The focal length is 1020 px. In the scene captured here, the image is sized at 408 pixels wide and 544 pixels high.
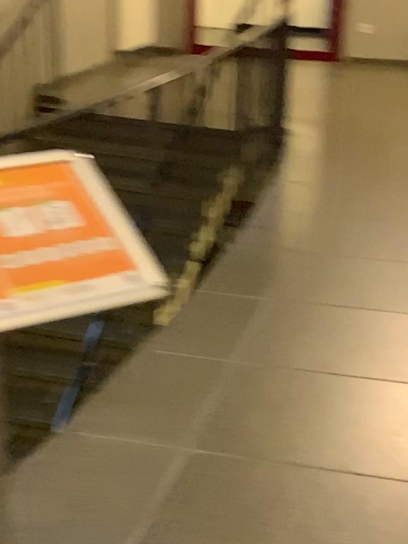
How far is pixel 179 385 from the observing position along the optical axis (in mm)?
3334

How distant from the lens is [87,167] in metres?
1.63

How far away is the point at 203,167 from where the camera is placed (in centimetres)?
471

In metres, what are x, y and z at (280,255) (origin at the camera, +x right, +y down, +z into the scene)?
(0.35, -0.07, 4.66)

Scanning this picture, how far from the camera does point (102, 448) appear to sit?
2.91 metres

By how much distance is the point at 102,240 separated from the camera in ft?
5.02

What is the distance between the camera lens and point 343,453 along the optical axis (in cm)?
294

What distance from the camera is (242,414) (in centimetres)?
316

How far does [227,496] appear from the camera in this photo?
2698mm

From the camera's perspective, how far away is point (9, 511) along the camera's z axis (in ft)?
8.47
